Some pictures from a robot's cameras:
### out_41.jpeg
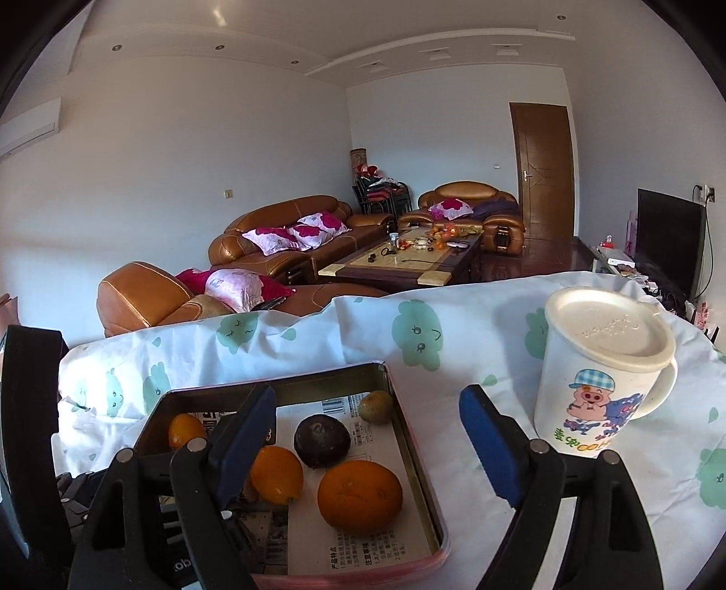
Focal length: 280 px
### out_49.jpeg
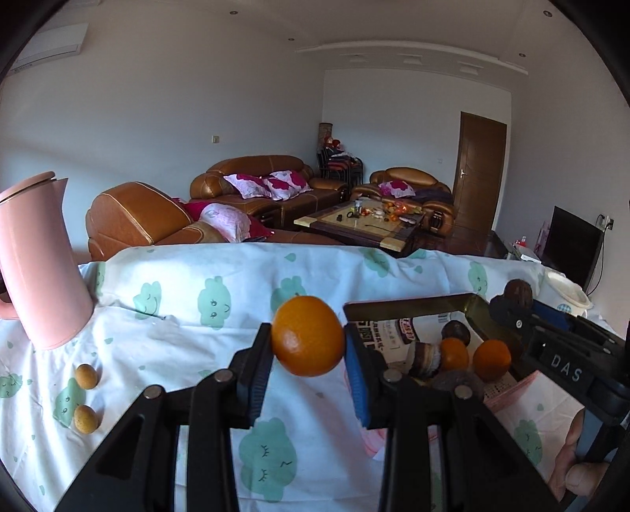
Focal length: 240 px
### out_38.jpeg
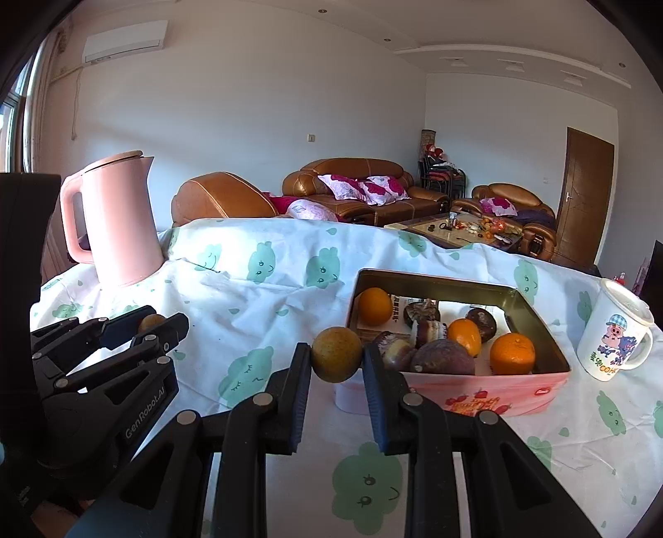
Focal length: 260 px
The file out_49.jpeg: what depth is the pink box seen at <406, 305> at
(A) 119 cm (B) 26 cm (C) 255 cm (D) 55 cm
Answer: B
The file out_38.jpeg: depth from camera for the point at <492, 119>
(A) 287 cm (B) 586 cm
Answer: A
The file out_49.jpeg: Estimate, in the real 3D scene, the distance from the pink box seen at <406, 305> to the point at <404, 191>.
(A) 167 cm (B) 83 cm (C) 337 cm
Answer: C
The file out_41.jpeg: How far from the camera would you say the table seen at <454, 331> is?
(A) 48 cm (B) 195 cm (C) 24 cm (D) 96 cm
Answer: C
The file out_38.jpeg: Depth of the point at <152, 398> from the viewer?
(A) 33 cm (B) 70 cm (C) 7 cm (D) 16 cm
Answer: C
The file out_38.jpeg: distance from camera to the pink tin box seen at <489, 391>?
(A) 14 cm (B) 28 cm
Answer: A
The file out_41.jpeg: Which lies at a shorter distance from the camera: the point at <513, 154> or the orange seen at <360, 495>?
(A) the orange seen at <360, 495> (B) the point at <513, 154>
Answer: A
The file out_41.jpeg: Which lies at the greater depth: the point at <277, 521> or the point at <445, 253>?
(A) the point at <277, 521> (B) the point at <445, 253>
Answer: B
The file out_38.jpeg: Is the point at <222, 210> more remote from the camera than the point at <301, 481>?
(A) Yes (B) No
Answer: A
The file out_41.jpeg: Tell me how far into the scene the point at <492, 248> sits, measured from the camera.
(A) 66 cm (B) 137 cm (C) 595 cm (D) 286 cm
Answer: D
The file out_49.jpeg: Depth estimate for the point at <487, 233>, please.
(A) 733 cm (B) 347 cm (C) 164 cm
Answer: B
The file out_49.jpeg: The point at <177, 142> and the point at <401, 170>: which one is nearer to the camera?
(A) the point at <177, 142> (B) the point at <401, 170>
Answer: A
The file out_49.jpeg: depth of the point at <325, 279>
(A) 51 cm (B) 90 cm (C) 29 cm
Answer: C
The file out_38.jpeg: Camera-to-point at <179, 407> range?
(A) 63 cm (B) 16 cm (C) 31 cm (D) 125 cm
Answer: B
